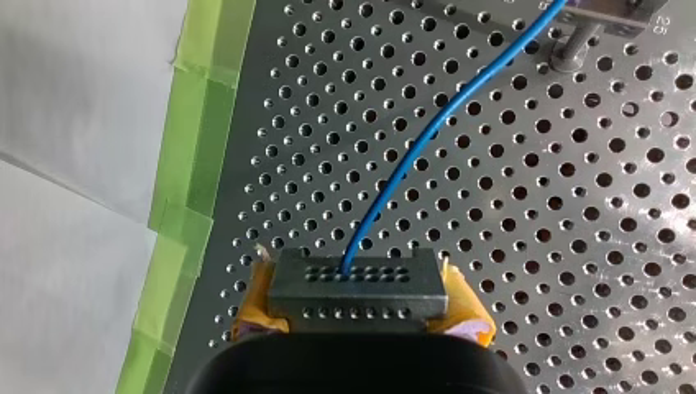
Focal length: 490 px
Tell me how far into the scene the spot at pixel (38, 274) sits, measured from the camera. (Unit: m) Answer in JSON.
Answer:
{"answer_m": 0.422}
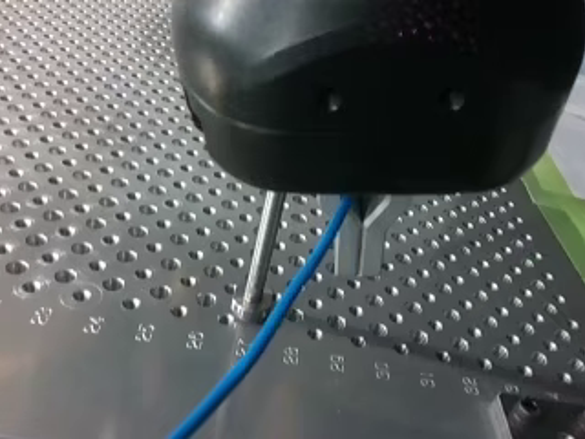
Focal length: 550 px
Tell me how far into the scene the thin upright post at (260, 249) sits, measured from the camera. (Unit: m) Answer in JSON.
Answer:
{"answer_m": 0.228}
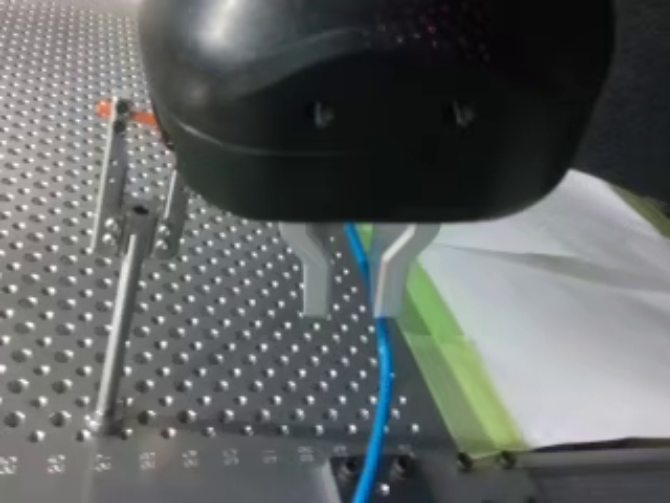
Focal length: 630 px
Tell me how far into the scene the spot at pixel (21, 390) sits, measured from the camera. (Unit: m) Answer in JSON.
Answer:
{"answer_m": 0.305}
